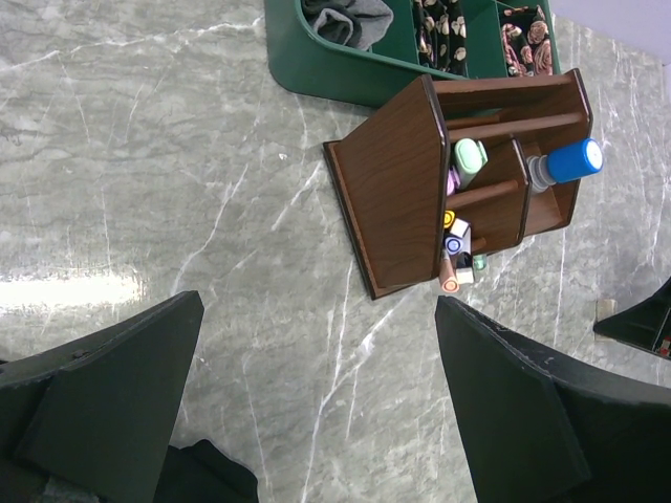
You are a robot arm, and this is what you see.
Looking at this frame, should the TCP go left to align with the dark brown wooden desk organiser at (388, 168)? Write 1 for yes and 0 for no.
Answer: 0
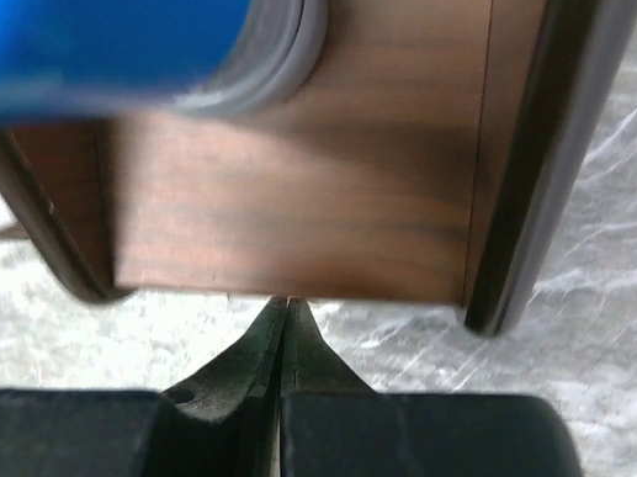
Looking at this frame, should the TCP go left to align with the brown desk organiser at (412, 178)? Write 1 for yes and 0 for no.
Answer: 0
